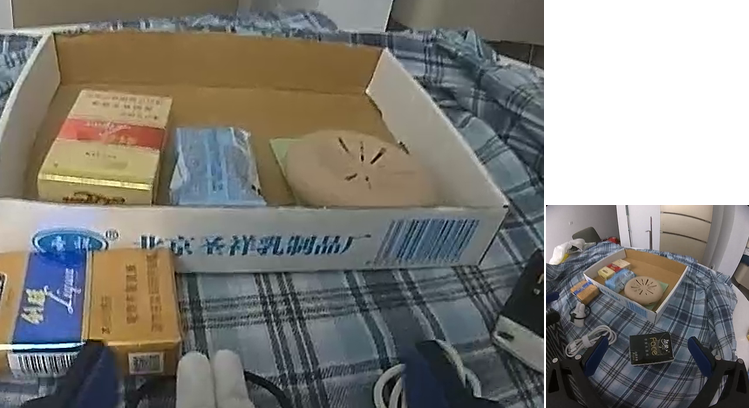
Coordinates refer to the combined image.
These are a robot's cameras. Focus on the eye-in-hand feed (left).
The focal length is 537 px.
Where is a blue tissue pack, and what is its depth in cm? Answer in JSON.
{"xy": [215, 166], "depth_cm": 24.6}
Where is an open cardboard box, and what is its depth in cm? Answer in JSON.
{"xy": [245, 249], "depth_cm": 22.4}
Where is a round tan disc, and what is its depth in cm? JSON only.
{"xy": [363, 171], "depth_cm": 26.9}
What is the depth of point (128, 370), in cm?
17.6
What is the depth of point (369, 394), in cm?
19.8
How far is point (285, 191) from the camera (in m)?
0.288
